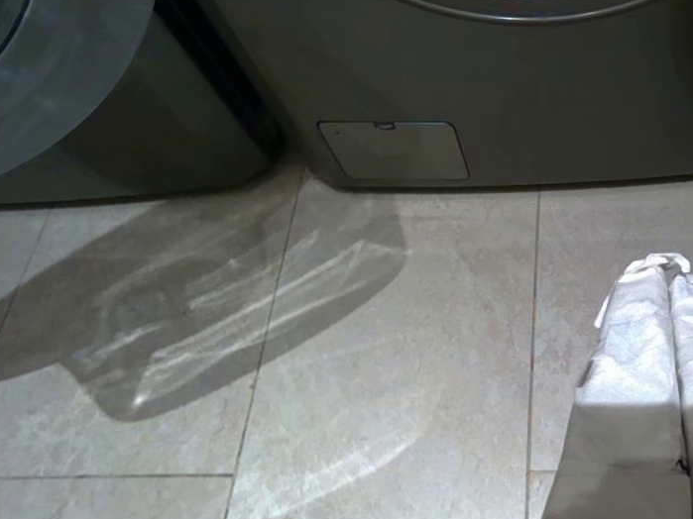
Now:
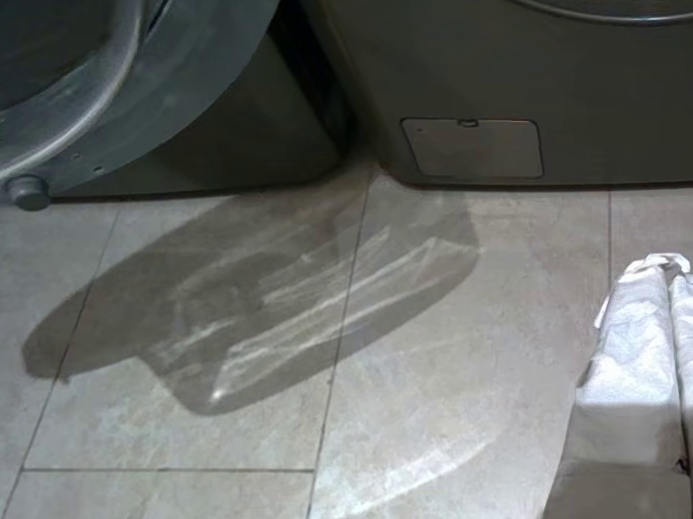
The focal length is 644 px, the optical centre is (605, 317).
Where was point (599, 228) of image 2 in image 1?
[527, 229]
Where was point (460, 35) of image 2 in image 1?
[361, 37]
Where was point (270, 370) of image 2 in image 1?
[193, 375]
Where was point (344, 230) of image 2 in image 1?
[273, 234]
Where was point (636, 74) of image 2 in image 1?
[546, 74]
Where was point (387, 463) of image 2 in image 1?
[306, 466]
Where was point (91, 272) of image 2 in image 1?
[17, 279]
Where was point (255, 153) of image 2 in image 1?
[177, 158]
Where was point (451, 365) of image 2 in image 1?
[374, 368]
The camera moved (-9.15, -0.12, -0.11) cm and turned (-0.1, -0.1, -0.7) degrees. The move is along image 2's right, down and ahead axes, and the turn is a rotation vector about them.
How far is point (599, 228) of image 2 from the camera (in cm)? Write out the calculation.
Match in image 1: (527, 229)
Lens distortion: small
With the camera's turn undone = (527, 229) rotated by (0.1, 0.1, 0.7) degrees = (529, 227)
Parallax in x = 529 − 599 = -70 px
Pixels from centre = 529 − 605 = -76 px
Depth = (focal length × move right − pixels from centre × move ahead) ÷ parallax = (644 × (-9.15) − (-76) × (-0.11)) ÷ (-70) = (-5892.6 − 8.36) ÷ (-70) = -5900.96 ÷ (-70) = 84.3 cm
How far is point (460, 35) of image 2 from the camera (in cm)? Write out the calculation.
Match in image 1: (361, 37)
Lens distortion: small
With the camera's turn undone = (361, 37) rotated by (0.1, 0.1, 0.7) degrees = (366, 33)
Parallax in x = 366 − 460 = -94 px
Pixels from centre = 366 − 605 = -239 px
Depth = (focal length × move right − pixels from centre × move ahead) ÷ parallax = (644 × (-9.15) − (-239) × (-0.11)) ÷ (-94) = (-5892.6 − 26.29) ÷ (-94) = -5918.89 ÷ (-94) = 63.0 cm
